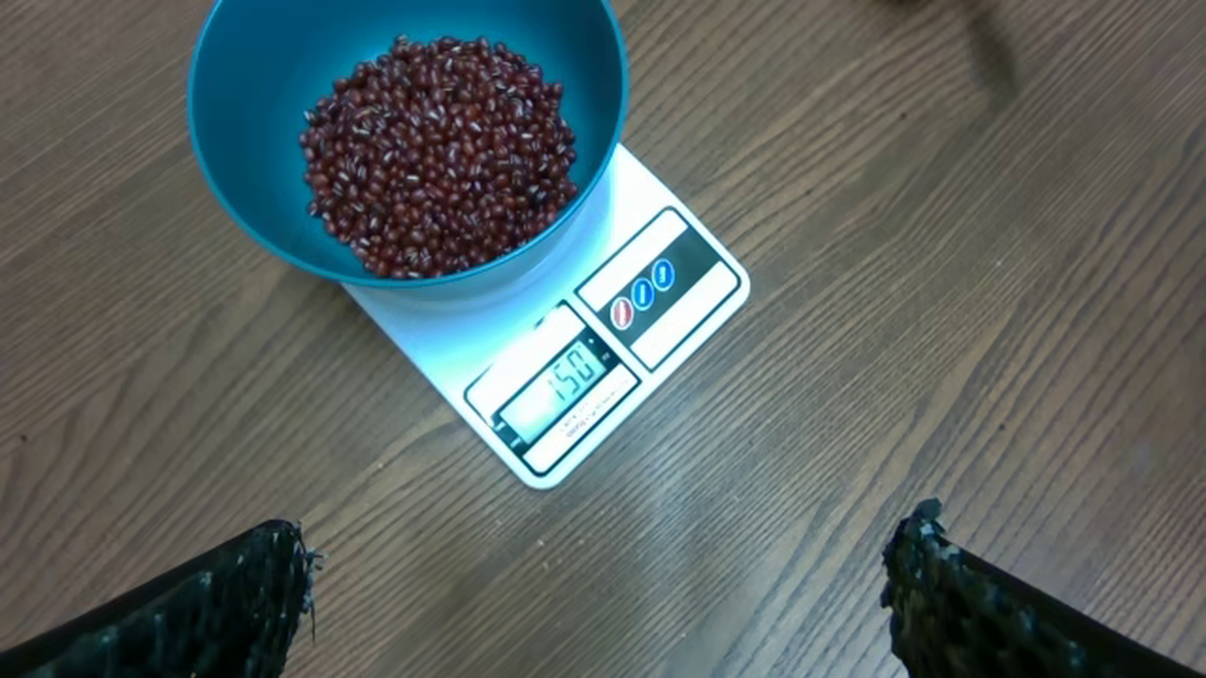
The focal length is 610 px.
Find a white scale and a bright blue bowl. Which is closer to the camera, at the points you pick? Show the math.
White scale: pixel (547, 351), depth ≈ 29.7 cm
Bright blue bowl: pixel (277, 46), depth ≈ 26.3 cm
Compare the depths: 26.3 < 29.7
Answer: bright blue bowl
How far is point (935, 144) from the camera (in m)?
0.349
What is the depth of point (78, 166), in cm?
33.1
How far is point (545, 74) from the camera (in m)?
0.299
